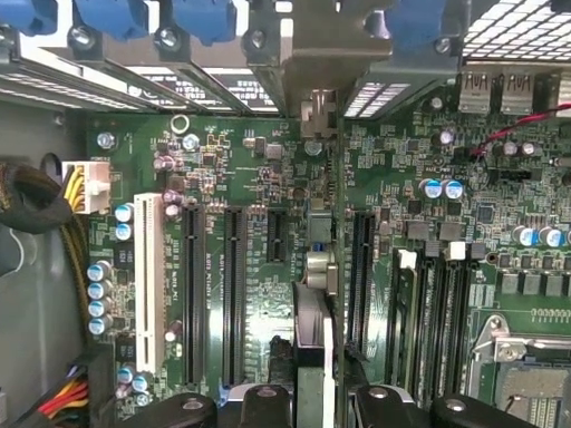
Operator: Where along the depth axis is the spot at pixel 55,178, counting from the camera? A rough figure will do.
Robot: It's 0.21 metres away.
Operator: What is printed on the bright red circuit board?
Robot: The circuit board is green, not red.
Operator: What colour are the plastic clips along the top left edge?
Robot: Blue
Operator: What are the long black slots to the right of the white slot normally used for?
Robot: Plugging in expansion cards
Operator: Check if the spot at pixel 114,132 is closer to camera than the spot located at 315,340.
Robot: no
